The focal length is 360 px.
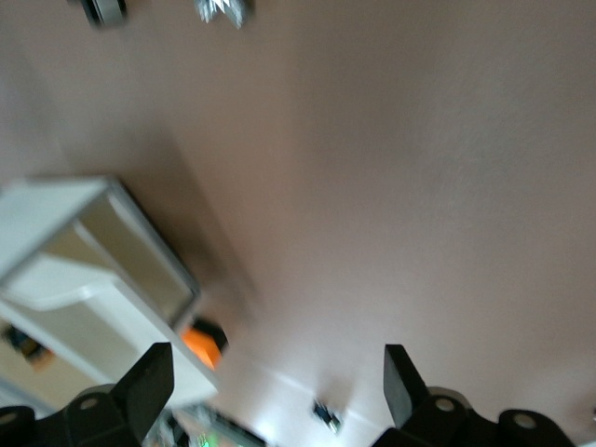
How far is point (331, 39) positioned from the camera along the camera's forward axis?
27.3 cm

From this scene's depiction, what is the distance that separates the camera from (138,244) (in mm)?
614

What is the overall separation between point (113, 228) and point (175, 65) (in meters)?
0.325

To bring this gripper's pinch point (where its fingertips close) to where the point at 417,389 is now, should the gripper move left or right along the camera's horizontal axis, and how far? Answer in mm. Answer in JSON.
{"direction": "right", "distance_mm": 48}

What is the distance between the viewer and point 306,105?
12.63 inches

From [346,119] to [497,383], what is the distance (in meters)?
0.408

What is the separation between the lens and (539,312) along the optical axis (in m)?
0.362

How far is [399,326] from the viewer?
0.487 m

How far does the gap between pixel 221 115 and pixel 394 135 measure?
0.180 meters

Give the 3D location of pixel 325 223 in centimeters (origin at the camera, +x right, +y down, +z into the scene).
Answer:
(2.8, -0.4, 41.4)

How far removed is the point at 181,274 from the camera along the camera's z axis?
2.174 ft

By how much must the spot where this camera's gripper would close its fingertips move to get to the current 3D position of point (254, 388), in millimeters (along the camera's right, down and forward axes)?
(-116, 378, 817)

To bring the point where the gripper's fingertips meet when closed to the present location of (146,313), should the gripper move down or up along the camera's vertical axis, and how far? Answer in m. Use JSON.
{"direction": "down", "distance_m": 0.037}

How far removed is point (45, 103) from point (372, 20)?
1.580 feet

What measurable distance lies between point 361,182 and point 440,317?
20.6cm

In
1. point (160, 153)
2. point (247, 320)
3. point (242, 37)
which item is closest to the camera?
point (242, 37)

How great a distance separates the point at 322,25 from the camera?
0.268 meters

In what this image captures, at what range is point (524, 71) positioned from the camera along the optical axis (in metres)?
0.232

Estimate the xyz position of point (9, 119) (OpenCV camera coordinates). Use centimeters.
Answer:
(-47.0, -17.4, 57.8)

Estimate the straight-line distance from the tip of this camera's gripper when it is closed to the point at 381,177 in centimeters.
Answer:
22.1

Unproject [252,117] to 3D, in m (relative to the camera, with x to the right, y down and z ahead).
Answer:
(-0.048, -0.109, 0.357)

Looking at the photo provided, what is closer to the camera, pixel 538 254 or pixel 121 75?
pixel 538 254

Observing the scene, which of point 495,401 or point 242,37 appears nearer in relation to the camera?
point 242,37

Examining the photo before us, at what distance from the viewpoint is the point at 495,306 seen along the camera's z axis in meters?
0.383

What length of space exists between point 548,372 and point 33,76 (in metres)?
0.740

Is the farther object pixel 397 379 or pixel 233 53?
pixel 233 53

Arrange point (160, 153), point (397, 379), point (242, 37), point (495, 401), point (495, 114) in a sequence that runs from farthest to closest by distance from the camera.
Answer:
point (495, 401) > point (160, 153) > point (242, 37) > point (495, 114) > point (397, 379)
